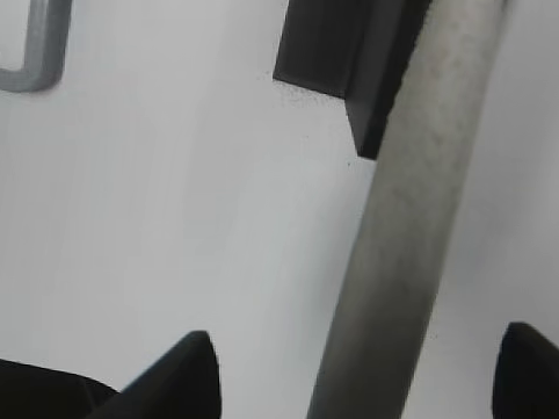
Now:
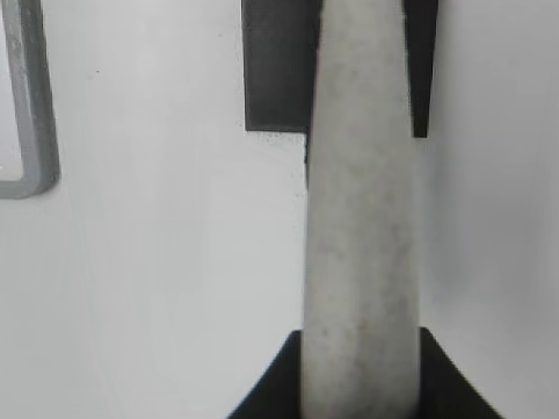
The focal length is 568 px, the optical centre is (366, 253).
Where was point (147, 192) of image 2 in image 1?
[152, 118]
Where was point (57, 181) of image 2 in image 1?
[56, 84]
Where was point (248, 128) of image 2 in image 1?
[276, 77]
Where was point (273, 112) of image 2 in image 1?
[304, 68]
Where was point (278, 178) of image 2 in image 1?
[293, 137]
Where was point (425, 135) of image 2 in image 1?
hidden
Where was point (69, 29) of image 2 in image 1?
out of view
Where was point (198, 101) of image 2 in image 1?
[230, 36]
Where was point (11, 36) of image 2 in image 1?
out of view
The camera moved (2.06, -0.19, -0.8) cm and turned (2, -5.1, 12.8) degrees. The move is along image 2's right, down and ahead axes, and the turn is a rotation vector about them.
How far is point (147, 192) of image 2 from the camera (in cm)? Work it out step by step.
In image 1: (152, 118)
Lens distortion: small
Without the rotation = (152, 118) rotated by (-2, 5.1, -12.8) degrees = (188, 186)
Parallax in x = 188 - 147 = 41 px
Pixels from centre = 188 - 366 = -178 px
Depth = (focal length * move right - pixels from centre * move ahead) / parallax = (568 * 2.06 - (-178) * (-0.8)) / 41 = (1170.08 - 142.4) / 41 = 1027.68 / 41 = 25.1 cm
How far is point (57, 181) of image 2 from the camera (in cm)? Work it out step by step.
In image 1: (56, 84)
Lens distortion: small
Without the rotation = (56, 84) rotated by (-2, 5.1, -12.8) degrees = (95, 176)
Parallax in x = 95 - 57 = 38 px
Pixels from centre = 95 - 366 = -271 px
Depth = (focal length * move right - pixels from centre * move ahead) / parallax = (568 * 2.06 - (-271) * (-0.8)) / 38 = (1170.08 - 216.8) / 38 = 953.28 / 38 = 25.1 cm
